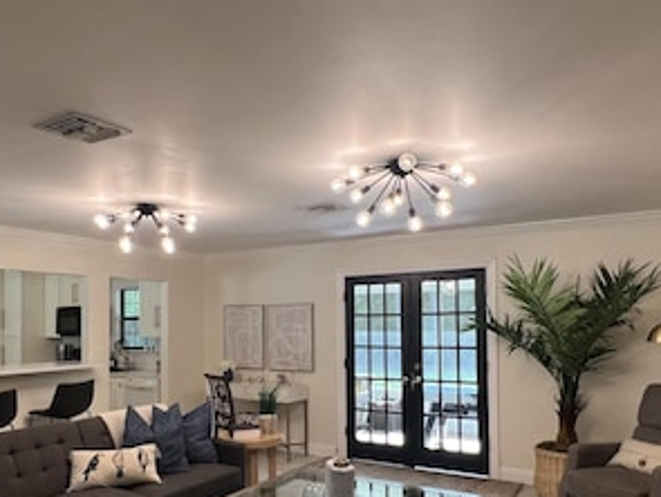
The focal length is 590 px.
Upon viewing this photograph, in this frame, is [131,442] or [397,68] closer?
[397,68]

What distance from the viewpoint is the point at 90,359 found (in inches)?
227

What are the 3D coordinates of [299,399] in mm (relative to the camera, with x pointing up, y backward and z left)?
(-1695, -6348, 370)

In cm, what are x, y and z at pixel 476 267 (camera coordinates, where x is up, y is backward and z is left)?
(-21, -571, -136)

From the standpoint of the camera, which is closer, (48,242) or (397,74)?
(397,74)

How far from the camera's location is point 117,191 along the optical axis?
380 cm

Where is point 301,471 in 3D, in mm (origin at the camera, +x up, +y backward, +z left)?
(-1562, -3944, 215)

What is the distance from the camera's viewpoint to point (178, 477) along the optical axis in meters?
3.76

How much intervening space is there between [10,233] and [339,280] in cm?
324

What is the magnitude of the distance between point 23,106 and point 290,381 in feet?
15.6

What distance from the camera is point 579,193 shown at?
4.25m

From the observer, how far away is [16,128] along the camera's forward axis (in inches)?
103

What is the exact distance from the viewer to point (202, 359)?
7.20m

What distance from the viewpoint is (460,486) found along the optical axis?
5.13m

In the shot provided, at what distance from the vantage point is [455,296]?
5834mm

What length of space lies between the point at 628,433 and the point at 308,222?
3.22m

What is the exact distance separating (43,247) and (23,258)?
0.24 meters

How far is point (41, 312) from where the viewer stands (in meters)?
7.81

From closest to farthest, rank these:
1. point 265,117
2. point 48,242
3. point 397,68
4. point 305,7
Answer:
point 305,7 → point 397,68 → point 265,117 → point 48,242

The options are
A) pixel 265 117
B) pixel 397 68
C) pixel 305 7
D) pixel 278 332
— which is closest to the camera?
pixel 305 7

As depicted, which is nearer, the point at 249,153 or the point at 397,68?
the point at 397,68

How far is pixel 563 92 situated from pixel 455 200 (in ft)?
6.29

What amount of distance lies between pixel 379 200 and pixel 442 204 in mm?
573
